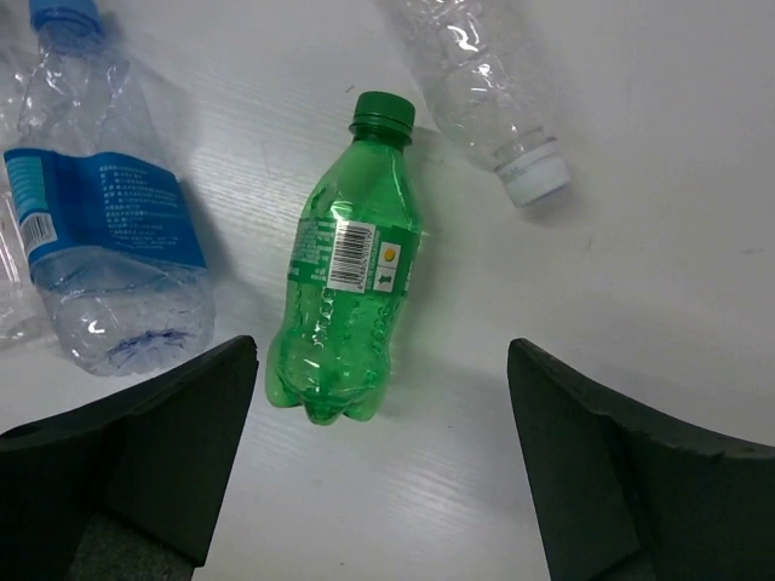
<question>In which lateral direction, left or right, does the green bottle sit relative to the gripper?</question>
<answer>left</answer>
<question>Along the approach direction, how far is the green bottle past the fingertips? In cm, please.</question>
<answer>7.1</answer>
